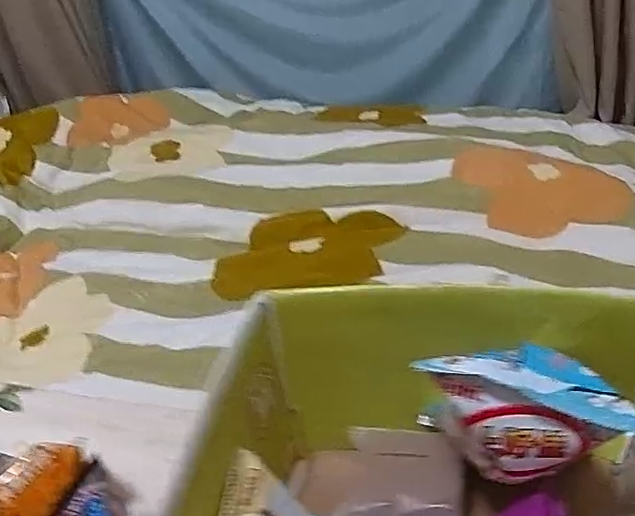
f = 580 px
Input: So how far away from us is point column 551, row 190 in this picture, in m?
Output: 0.878
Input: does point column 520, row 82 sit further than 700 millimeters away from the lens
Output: yes
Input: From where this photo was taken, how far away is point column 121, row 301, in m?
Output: 0.885
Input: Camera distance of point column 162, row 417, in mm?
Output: 459
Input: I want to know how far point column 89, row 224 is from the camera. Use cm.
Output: 107.9
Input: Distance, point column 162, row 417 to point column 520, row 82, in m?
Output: 1.304
